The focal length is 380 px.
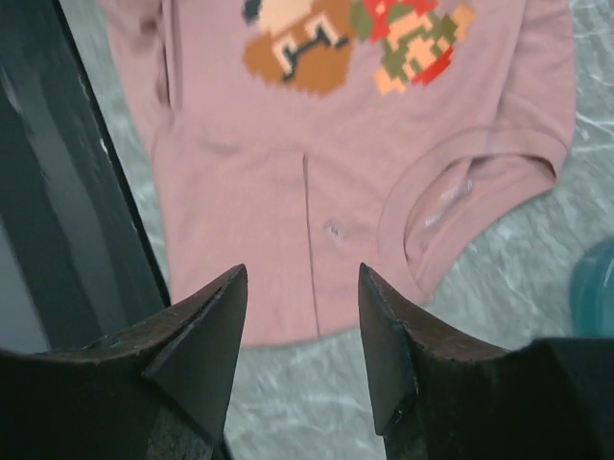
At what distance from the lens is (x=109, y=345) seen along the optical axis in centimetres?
7.2

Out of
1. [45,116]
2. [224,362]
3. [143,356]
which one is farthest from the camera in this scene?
[45,116]

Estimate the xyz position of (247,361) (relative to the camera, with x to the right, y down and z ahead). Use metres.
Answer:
(-0.059, 0.117, 0.330)

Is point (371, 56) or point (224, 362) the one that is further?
point (371, 56)

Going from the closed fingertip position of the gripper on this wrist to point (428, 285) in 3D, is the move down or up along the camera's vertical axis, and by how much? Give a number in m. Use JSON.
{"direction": "down", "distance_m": 0.029}

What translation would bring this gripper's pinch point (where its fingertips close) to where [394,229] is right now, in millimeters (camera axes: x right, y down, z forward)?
(72, -17, 167)

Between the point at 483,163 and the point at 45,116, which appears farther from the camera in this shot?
the point at 45,116

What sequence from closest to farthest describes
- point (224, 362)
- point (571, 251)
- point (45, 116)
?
point (224, 362) < point (571, 251) < point (45, 116)

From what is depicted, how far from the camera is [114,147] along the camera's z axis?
338mm

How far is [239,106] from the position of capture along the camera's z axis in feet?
1.076

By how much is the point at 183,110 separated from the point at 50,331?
0.773ft

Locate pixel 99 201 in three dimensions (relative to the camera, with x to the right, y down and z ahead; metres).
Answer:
(-0.194, -0.024, 0.337)

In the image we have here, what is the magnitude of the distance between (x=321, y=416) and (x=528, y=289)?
0.205 metres

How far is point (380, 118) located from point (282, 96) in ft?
0.282

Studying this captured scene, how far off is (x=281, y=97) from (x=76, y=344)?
0.948 ft

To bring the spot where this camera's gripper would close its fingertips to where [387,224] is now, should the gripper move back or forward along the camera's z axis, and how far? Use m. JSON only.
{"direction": "forward", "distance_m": 0.168}

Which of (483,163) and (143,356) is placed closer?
(143,356)

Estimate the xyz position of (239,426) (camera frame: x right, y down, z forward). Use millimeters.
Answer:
(-66, 176, 331)

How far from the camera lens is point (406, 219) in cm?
31.5

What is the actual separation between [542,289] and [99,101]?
420 millimetres

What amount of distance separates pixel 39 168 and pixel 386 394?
37.9 cm

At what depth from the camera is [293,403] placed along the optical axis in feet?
1.074

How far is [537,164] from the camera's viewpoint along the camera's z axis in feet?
1.015

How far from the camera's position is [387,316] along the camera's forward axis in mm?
92

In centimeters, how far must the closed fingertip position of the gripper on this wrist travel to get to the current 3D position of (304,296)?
17.9

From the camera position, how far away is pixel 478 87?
0.312m

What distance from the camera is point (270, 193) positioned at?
326 millimetres
